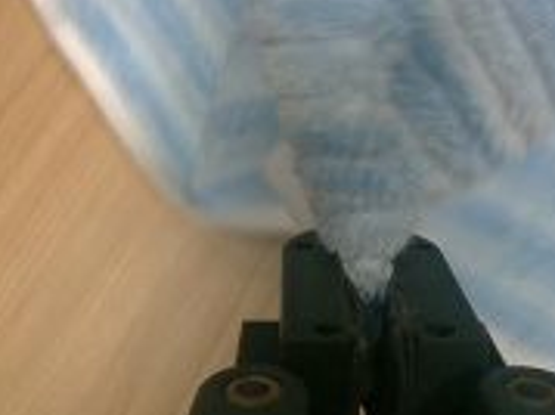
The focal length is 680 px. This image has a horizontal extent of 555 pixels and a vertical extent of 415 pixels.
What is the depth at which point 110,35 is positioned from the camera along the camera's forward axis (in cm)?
21.2

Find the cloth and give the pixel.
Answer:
(410,78)

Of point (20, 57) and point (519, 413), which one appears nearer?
point (519, 413)

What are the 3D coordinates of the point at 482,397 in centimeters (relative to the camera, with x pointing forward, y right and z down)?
(7.1, 2.2, 2.1)

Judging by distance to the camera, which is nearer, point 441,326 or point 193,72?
point 441,326

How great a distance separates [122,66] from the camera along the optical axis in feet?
0.69

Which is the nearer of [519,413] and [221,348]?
[519,413]

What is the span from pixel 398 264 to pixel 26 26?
170mm

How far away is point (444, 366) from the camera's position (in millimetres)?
77

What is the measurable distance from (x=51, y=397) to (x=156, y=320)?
43mm

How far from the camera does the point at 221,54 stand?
0.20m

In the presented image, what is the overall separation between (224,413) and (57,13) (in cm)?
18.0

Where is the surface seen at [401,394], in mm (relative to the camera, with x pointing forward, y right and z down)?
(77, 15, 22)

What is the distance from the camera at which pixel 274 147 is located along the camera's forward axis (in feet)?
0.63

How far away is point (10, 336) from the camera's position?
0.696 ft

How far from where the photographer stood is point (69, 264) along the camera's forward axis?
21.0 centimetres

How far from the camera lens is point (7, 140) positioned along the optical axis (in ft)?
0.72

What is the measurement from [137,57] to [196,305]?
0.08m
